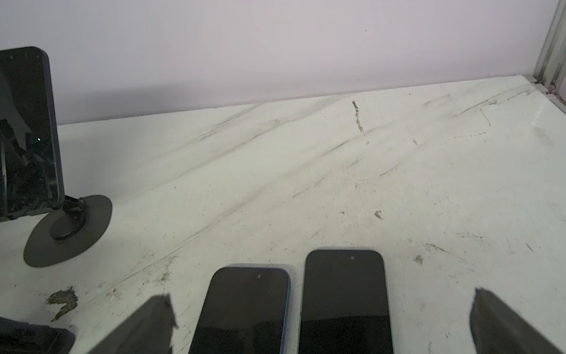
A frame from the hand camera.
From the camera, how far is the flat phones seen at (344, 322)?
255 mm.
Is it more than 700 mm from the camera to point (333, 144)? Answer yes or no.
No.
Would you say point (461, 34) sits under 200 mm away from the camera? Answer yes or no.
No.
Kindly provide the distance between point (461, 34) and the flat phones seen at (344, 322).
425 mm.
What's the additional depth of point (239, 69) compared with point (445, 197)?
167 mm.
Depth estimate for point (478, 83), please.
442 mm.
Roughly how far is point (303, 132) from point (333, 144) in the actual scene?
49 mm.
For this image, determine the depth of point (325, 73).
488 mm.
